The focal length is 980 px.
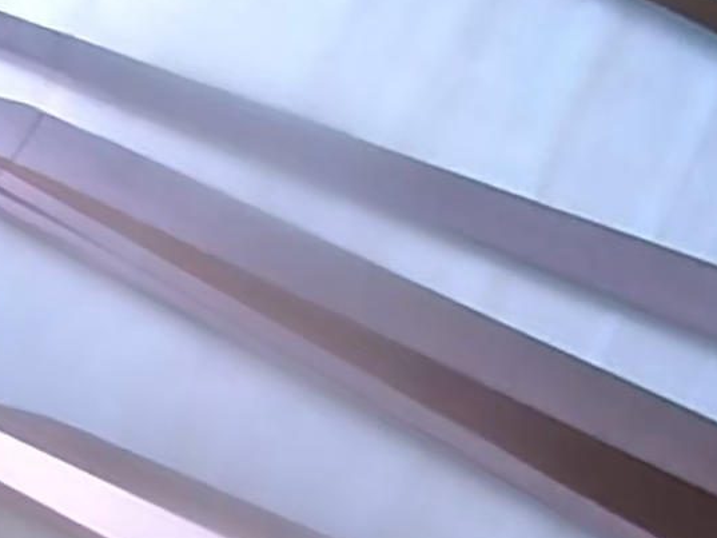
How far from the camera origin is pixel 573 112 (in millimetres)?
557

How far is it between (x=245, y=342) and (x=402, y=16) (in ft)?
0.692

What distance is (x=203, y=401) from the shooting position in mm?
500

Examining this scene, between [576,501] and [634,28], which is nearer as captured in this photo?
[576,501]

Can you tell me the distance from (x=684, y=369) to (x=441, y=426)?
13.0cm

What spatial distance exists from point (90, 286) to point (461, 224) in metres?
0.199

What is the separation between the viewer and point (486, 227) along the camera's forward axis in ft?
1.723

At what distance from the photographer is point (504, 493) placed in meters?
0.479

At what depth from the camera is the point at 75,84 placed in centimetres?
54.3

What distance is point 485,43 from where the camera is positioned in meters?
0.574

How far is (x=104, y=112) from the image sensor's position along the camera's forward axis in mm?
534

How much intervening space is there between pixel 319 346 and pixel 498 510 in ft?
0.401

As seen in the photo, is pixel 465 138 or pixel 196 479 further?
pixel 465 138

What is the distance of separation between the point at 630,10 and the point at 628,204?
0.389 ft

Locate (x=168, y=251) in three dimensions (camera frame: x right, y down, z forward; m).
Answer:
(-0.100, -0.008, 0.517)

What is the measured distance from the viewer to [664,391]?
505 mm

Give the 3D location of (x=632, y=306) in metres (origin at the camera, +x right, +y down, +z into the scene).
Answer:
(0.142, 0.021, 0.518)

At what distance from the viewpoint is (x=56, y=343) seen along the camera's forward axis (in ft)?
1.678

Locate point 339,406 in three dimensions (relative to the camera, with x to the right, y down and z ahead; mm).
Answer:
(-10, 71, 495)

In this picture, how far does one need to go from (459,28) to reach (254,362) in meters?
0.227

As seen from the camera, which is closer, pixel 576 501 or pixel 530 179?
pixel 576 501
